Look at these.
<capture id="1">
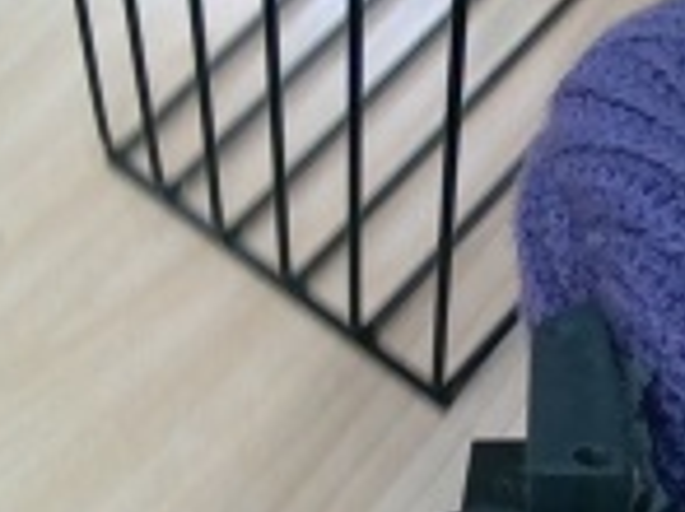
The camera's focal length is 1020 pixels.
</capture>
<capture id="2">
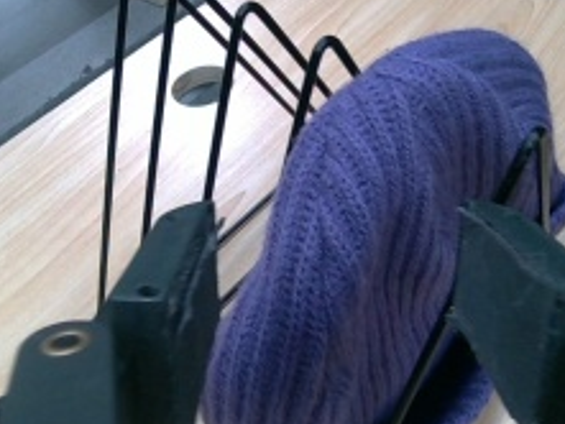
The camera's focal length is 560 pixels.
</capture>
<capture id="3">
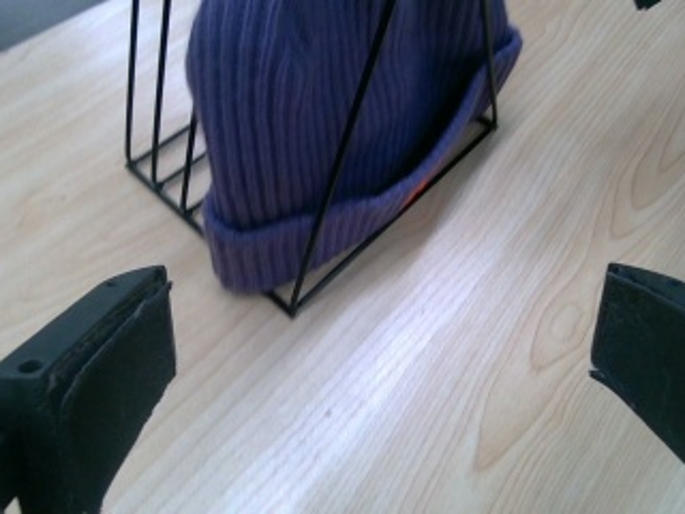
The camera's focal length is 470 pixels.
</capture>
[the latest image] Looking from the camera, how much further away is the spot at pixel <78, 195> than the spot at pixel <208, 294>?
The gap is 40 mm.
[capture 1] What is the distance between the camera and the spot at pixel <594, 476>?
Around 74 mm.
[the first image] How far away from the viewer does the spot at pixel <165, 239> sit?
Depth: 342 mm.
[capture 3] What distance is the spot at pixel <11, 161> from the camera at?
Around 309 mm.
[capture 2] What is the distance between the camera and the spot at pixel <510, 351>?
Roughly 82 mm from the viewpoint.
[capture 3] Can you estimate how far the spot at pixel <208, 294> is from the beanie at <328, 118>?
The distance is about 120 mm.
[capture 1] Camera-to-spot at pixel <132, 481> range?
Maybe 297 mm.
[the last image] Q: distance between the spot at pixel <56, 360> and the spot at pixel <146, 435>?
Looks like 173 mm.
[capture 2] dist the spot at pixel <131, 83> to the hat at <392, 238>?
Just about 358 mm.
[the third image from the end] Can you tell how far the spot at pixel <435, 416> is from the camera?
Its depth is about 273 mm.
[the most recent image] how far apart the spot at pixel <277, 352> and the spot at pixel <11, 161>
About 236 mm apart.
